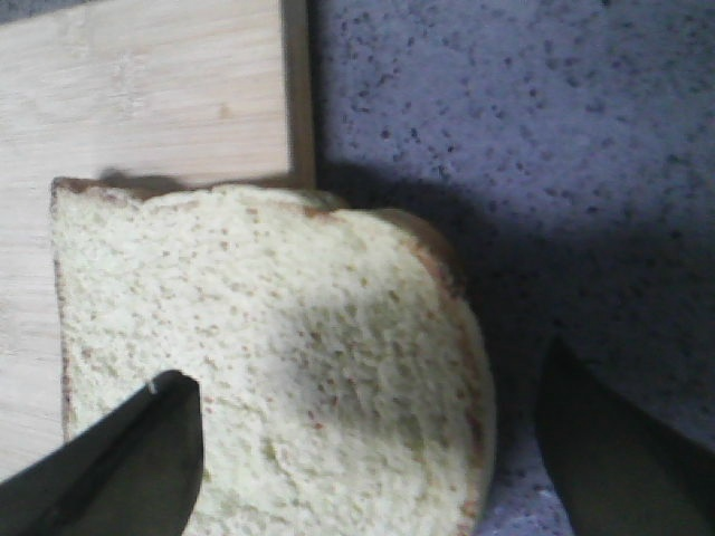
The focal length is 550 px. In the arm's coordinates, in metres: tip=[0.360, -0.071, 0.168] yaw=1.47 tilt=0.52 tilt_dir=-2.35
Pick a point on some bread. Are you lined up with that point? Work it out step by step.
Bread: pixel (321, 323)
Spot straight below the gripper: (406, 376)
Gap right in the image ≈ -0.023 m
Gap up in the image ≈ 0.013 m
Image right, in the arm's axes = (cos(yaw), sin(yaw)) = (cos(1.47), sin(1.47)) = (0.101, 0.995)
Image up, in the arm's axes = (-sin(yaw), cos(yaw)) = (-0.995, 0.101)
Move = gap right × image right + gap up × image up = -0.023 × (0.101, 0.995) + 0.013 × (-0.995, 0.101) = (-0.015, -0.022) m
New position = tip + move = (0.360, -0.071) + (-0.015, -0.022) = (0.345, -0.093) m
Length of the move = √((-0.015)² + (-0.022)²) = 0.027 m
Lined up (within 0.02 m)? 0.027 ≥ 0.02, so no
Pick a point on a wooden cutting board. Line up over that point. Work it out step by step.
Wooden cutting board: pixel (190, 89)
Spot straight below the gripper: (406, 376)
Gap right in the image ≈ -0.076 m
Gap up in the image ≈ 0.084 m
Image right, in the arm's axes = (cos(yaw), sin(yaw)) = (cos(1.47), sin(1.47)) = (0.101, 0.995)
Image up, in the arm's axes = (-sin(yaw), cos(yaw)) = (-0.995, 0.101)
Move = gap right × image right + gap up × image up = -0.076 × (0.101, 0.995) + 0.084 × (-0.995, 0.101) = (-0.091, -0.067) m
New position = tip + move = (0.360, -0.071) + (-0.091, -0.067) = (0.269, -0.138) m
Length of the move = √((-0.091)² + (-0.067)²) = 0.113 m
Lined up to begin with (within 0.02 m)? 0.113 ≥ 0.02, so no
